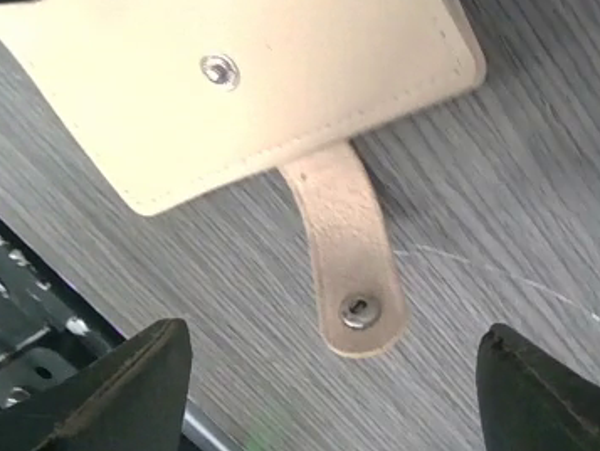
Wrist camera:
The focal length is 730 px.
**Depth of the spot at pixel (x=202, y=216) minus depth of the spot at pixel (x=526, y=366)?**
Approximately 4.0 inches

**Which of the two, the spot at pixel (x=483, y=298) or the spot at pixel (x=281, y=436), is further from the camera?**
The spot at pixel (x=281, y=436)

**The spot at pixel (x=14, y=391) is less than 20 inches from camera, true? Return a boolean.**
True

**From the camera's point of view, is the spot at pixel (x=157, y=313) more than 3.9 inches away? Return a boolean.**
True

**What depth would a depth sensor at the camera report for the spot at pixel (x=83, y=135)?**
Approximately 7.4 inches

